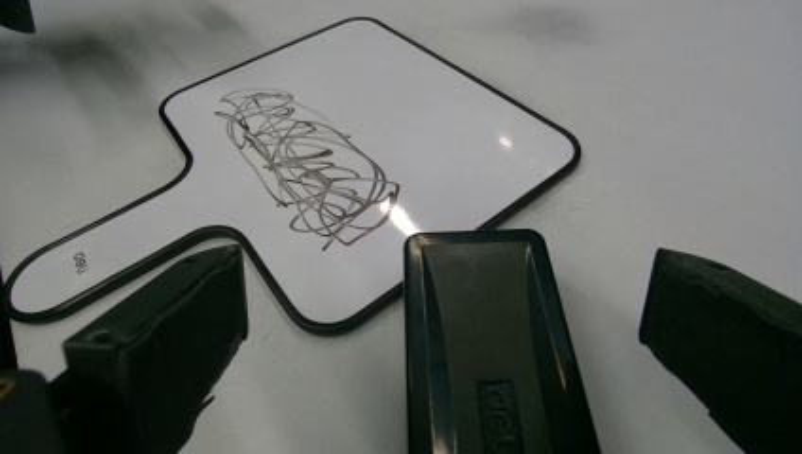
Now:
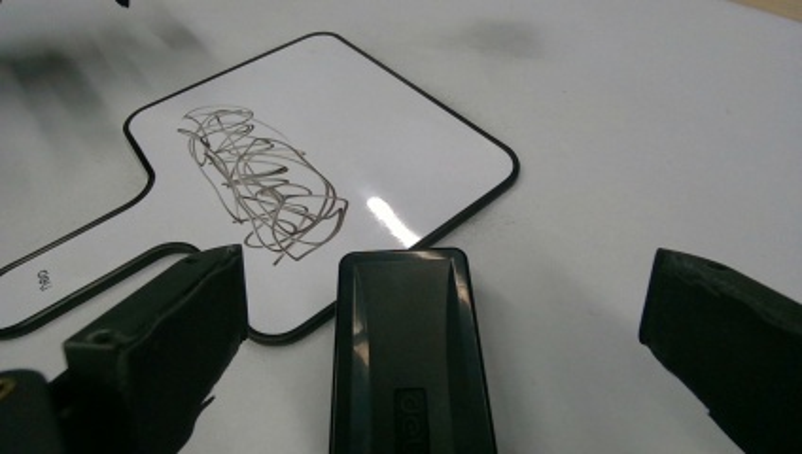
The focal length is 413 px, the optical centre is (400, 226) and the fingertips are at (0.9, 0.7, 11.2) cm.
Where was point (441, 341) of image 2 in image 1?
[525, 330]
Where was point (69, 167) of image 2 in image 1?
[107, 148]
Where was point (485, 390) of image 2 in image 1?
[580, 384]
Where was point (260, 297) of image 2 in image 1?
[309, 284]
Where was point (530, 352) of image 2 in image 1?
[610, 347]
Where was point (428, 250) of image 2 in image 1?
[501, 232]
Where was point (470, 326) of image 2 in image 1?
[555, 314]
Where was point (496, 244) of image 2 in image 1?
[561, 232]
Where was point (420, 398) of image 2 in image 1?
[508, 391]
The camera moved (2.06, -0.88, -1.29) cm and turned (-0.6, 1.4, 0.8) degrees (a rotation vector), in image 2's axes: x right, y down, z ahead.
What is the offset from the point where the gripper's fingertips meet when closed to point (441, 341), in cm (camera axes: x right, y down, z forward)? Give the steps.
In image 1: (525, 330)
Lens distortion: small
Without the rotation = (525, 330) rotated by (0.6, -1.4, -0.8) degrees = (515, 323)
Disparity in x = 515 - 441 = 74 px
Pixels from centre = 515 - 400 = 115 px
Depth = (focal length * move right - pixels from centre * move ahead) / disparity = (413 * 2.06 - 115 * (-1.29)) / 74 = (850.78 - (-148.35)) / 74 = 999.13 / 74 = 13.5 cm
Right of the camera = (x - centre x) * depth / focal length = (441 - 400) * 13.5 / 413 = 1.3 cm
Down from the camera = (y - centre y) * depth / focal length = (341 - 226) * 13.5 / 413 = 3.8 cm
Offset = (right, down, depth) - fingertips = (1.3, 3.8, 13.5) - (0.9, 0.7, 11.2) = (0.4, 3.1, 2.3) cm
If I closed now, would that point be between the fingertips? no
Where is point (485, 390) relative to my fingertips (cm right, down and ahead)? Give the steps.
In image 1: (580, 384)
Lens distortion: small
Without the rotation = (580, 384) rotated by (0.6, -1.4, -0.8) degrees = (570, 375)
Disparity in x = 570 - 485 = 85 px
Pixels from centre = 570 - 400 = 170 px
Depth = (focal length * move right - pixels from centre * move ahead) / disparity = (413 * 2.06 - 170 * (-1.29)) / 85 = (850.78 - (-219.3)) / 85 = 1070.08 / 85 = 12.6 cm
Right of the camera = (x - centre x) * depth / focal length = (485 - 400) * 12.6 / 413 = 2.6 cm
Down from the camera = (y - centre y) * depth / focal length = (390 - 226) * 12.6 / 413 = 5.0 cm
Offset = (right, down, depth) - fingertips = (2.6, 5.0, 12.6) - (0.9, 0.7, 11.2) = (1.7, 4.3, 1.4) cm
If I closed now, would that point be between the fingertips? no
